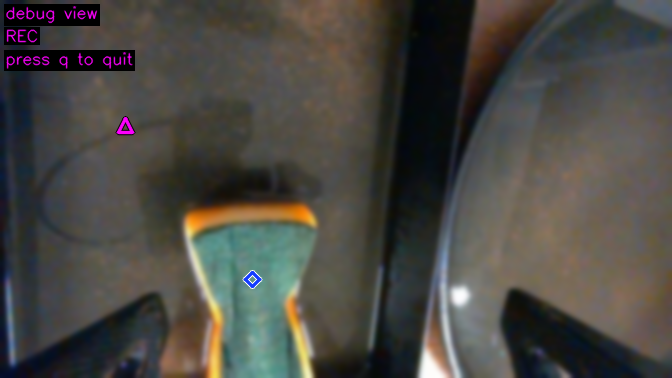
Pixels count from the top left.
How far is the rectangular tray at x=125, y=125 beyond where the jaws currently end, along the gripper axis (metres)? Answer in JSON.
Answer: {"answer_m": 0.069}
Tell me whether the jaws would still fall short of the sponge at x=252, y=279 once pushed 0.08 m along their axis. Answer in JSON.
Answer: {"answer": false}
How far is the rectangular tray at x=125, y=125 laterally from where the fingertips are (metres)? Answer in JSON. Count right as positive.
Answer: {"right_m": -0.089}
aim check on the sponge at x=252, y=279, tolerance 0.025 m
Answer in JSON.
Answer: {"answer": false}
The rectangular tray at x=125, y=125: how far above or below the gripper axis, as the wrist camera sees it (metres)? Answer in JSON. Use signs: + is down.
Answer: {"down_m": -0.034}
